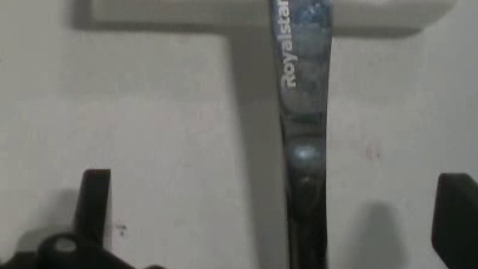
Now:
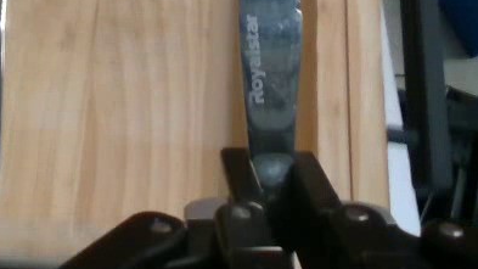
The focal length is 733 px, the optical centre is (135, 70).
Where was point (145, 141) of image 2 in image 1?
out of view
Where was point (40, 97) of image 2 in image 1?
out of view
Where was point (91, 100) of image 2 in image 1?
out of view
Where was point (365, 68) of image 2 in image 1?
out of view
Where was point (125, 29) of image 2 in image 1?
out of view
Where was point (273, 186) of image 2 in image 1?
moved
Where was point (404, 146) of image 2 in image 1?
out of view
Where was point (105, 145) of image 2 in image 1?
out of view
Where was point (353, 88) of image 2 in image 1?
out of view
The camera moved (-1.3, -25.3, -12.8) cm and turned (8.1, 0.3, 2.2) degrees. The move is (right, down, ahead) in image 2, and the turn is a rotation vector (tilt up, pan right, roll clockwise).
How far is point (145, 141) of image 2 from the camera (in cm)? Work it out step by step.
Same point in image 1: out of view, so can't triangulate
Depth by eye: about 40.4 cm
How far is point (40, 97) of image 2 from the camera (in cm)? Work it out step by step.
Same point in image 1: out of view, so can't triangulate
Depth by eye: about 40.7 cm
